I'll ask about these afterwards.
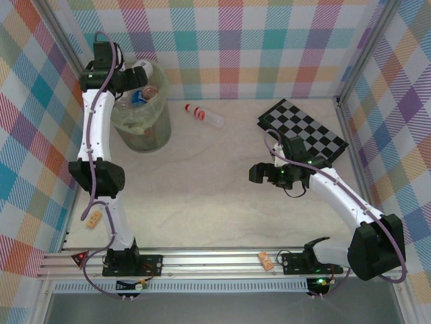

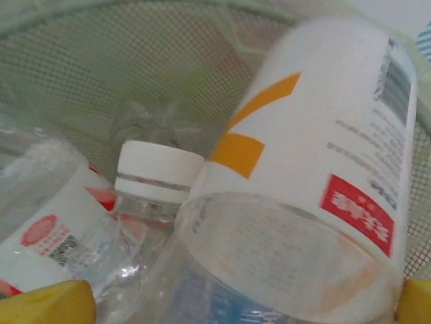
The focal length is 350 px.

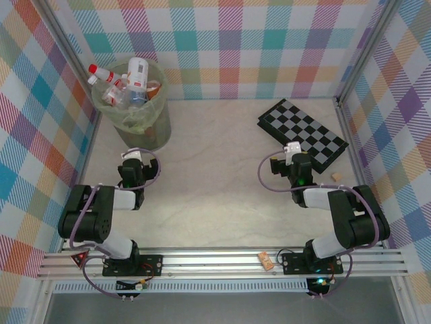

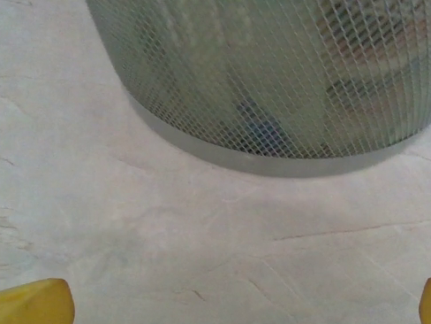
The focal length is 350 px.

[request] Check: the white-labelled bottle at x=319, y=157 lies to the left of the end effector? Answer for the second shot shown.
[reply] no
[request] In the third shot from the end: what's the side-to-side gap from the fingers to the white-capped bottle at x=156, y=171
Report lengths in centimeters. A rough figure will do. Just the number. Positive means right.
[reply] -3
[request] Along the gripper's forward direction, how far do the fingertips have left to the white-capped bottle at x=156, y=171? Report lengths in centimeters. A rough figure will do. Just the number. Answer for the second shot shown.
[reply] 4
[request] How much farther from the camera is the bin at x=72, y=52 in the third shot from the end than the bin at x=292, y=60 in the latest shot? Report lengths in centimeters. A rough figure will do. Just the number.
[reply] 5
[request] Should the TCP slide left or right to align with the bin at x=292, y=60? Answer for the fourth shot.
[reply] right
